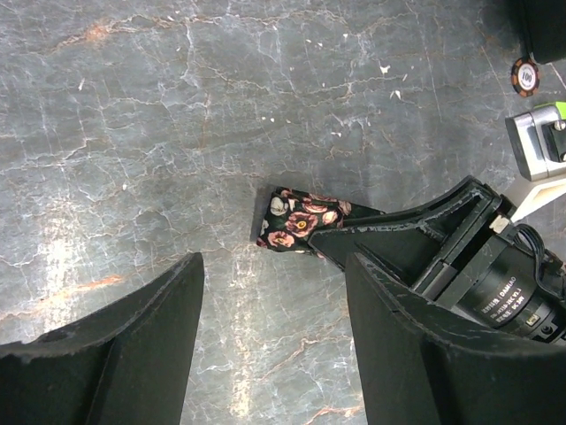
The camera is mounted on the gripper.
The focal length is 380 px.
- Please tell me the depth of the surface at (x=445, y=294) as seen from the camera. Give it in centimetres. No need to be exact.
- 22 cm
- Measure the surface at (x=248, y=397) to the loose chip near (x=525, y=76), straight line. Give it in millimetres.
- 415 mm
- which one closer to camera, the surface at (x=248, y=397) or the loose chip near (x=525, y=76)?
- The surface at (x=248, y=397)
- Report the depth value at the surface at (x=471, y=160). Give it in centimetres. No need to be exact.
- 38 cm
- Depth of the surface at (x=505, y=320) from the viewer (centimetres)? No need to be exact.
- 23 cm
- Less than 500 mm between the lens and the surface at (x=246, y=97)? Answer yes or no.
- Yes
